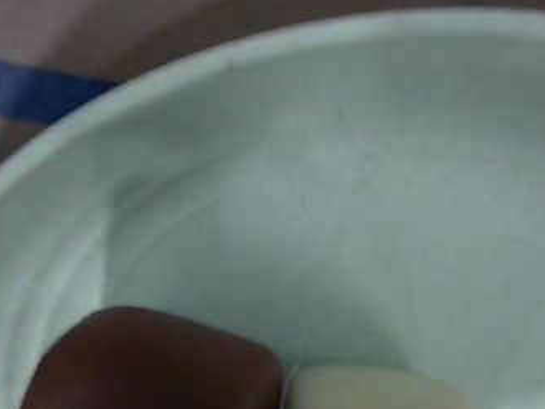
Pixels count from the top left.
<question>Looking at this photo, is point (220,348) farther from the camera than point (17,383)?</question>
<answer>Nope</answer>
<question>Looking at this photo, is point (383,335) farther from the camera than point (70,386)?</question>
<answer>Yep</answer>
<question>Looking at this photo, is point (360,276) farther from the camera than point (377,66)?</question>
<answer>Yep</answer>
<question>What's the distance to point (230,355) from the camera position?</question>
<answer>The distance from the camera to point (230,355) comes out to 127mm.</answer>
